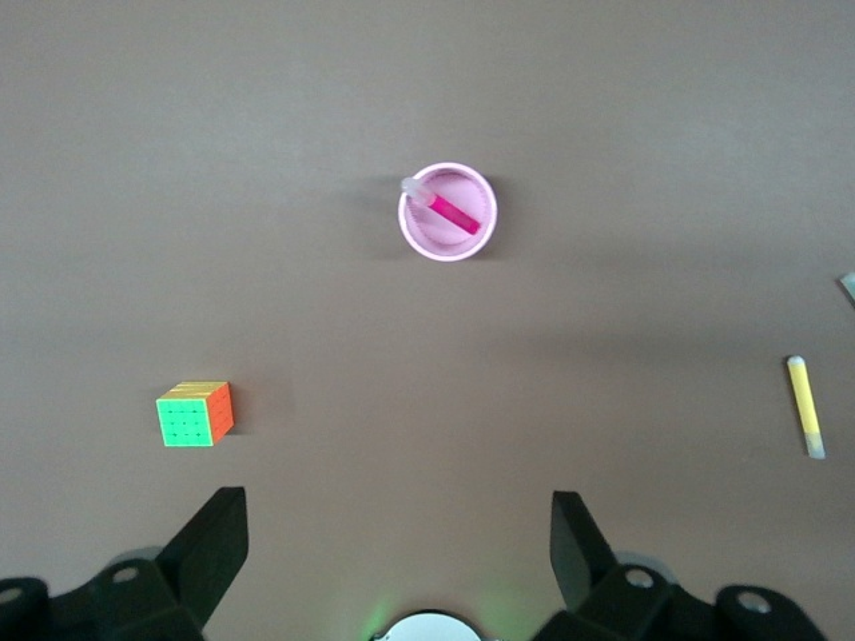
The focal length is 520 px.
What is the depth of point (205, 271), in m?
0.605
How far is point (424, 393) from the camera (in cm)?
62.6
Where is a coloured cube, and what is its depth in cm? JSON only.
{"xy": [194, 410], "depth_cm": 58.5}
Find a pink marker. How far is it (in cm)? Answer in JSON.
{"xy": [414, 187], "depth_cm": 46.2}
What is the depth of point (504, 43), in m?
0.525
